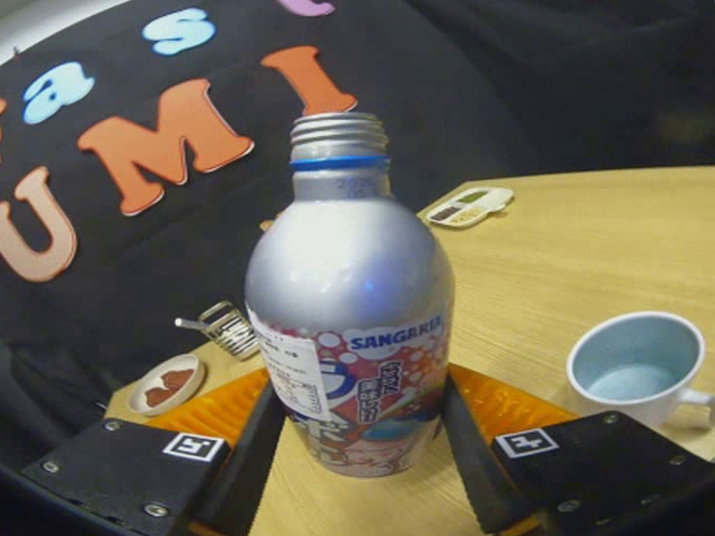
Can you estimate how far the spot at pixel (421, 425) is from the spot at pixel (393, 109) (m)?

0.824 m.

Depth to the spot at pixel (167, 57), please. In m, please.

0.570 m.

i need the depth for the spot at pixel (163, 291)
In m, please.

0.688 m.

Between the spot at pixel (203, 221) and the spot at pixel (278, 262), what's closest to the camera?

The spot at pixel (278, 262).

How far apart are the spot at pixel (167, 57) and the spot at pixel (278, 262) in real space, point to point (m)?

0.822 m.

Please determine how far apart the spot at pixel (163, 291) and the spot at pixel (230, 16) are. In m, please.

0.758 m.

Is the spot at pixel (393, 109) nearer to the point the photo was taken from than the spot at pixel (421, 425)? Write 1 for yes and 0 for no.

0

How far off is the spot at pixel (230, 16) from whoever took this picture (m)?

0.589 m.

